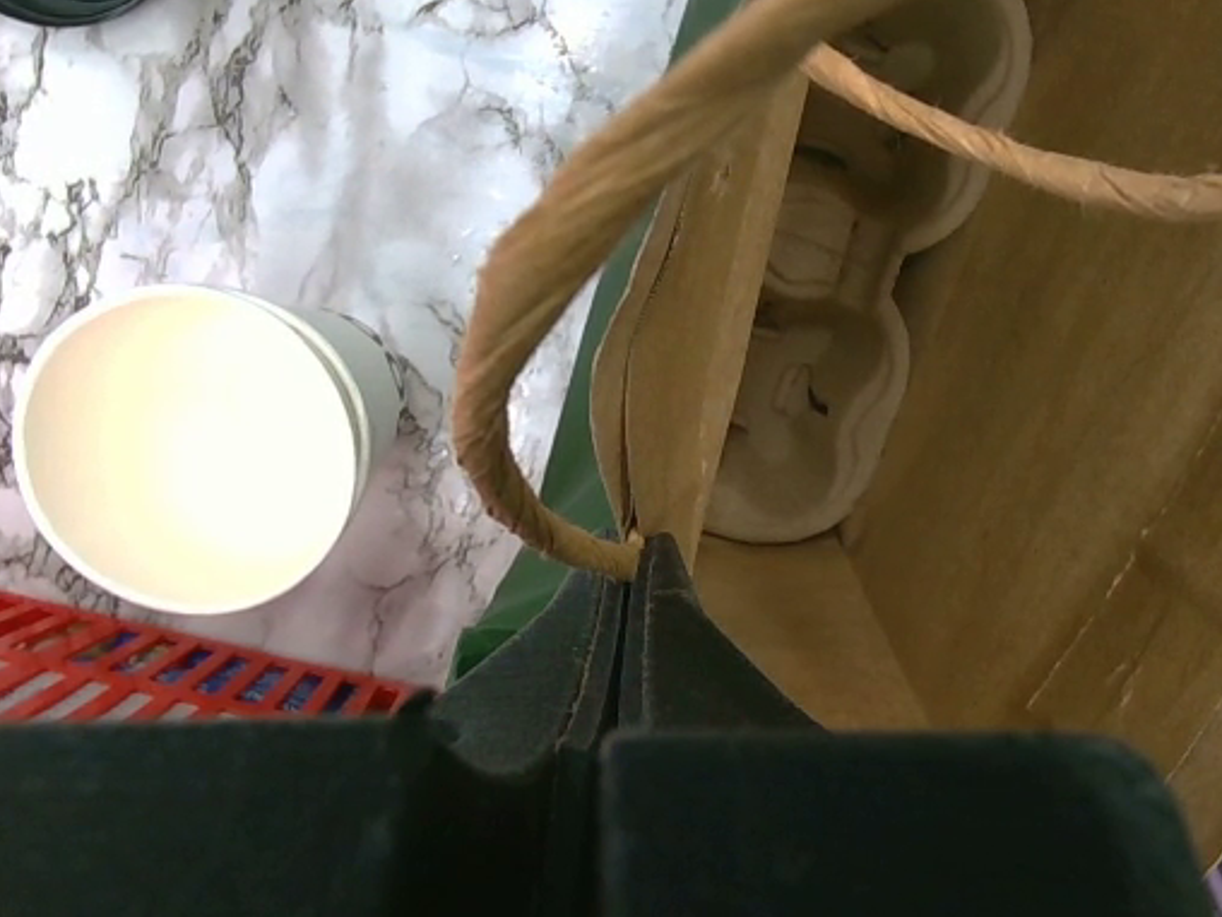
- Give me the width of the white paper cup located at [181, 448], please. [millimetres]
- 91 millimetres
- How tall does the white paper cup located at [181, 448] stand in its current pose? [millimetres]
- 125 millimetres
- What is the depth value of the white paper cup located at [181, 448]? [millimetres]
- 258 millimetres
